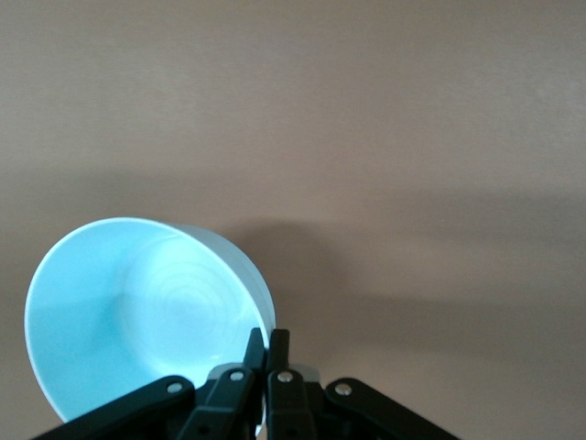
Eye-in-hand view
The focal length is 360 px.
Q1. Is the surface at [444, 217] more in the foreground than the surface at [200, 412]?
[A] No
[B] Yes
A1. [A] No

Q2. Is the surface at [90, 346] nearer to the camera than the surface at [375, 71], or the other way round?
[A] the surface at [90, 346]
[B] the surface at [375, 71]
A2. [A] the surface at [90, 346]

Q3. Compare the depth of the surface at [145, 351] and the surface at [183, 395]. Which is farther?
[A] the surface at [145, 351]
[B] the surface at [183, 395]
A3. [A] the surface at [145, 351]

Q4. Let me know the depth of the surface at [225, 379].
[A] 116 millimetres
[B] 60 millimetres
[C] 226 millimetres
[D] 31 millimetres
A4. [A] 116 millimetres

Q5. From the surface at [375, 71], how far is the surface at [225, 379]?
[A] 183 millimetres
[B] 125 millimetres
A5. [A] 183 millimetres

